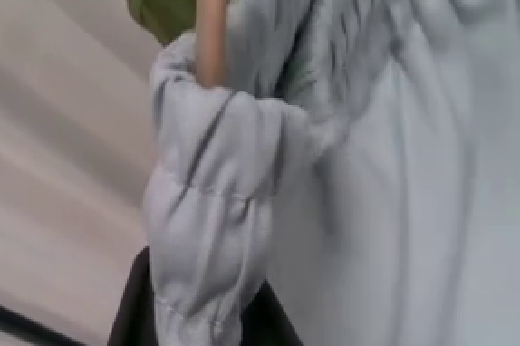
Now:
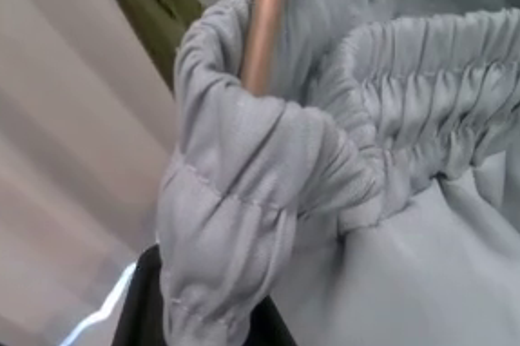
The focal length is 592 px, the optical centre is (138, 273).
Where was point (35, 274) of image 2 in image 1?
[101, 277]
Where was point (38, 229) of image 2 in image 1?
[100, 232]
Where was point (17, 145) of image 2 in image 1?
[70, 154]
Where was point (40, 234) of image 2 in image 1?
[102, 237]
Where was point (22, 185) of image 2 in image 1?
[79, 192]
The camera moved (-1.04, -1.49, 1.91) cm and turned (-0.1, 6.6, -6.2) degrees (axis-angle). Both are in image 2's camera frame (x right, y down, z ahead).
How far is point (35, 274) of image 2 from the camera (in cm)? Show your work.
In image 1: (101, 277)
Lens distortion: small
With the camera's turn undone = (101, 277) rotated by (0.1, -6.6, 6.2) degrees = (32, 268)
Shift in y = 268 - 274 = -6 px, too small to triangulate
Depth by eye ≈ 143.3 cm
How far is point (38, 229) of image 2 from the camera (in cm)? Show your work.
In image 1: (100, 232)
Lens distortion: small
With the camera's turn undone = (100, 232) rotated by (0.1, -6.6, 6.2) degrees = (36, 223)
Shift in y = 223 - 229 = -6 px, too small to triangulate
Depth by eye ≈ 136.8 cm
